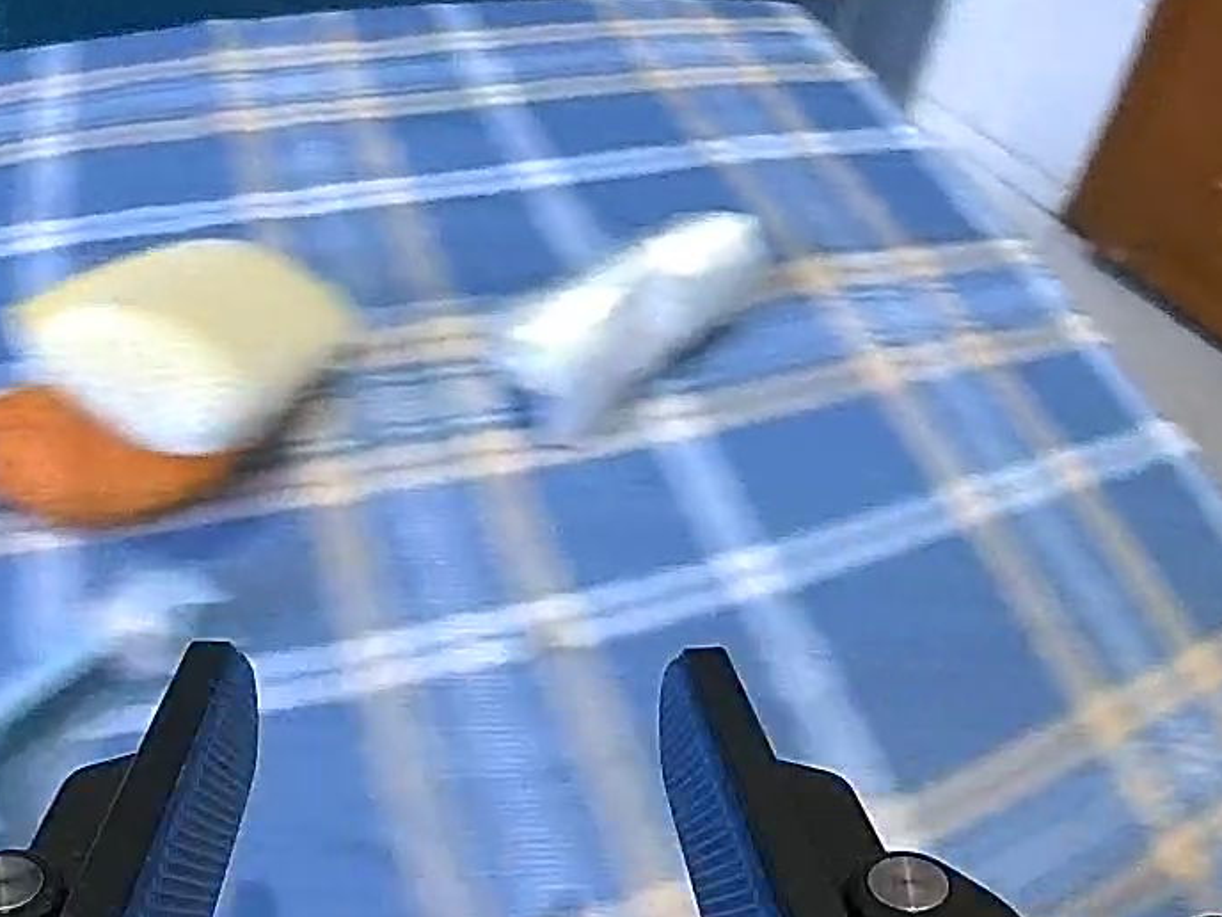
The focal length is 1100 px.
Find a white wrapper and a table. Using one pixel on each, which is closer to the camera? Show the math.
White wrapper: at (633, 311), depth ≈ 25.8 cm
Table: at (492, 861), depth ≈ 19.0 cm
Depths: 19.0 < 25.8
Closer: table
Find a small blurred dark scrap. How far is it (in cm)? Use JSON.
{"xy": [66, 686], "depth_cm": 19.3}
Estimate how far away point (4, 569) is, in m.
0.22
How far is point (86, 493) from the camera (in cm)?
22.3
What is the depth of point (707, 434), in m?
0.27
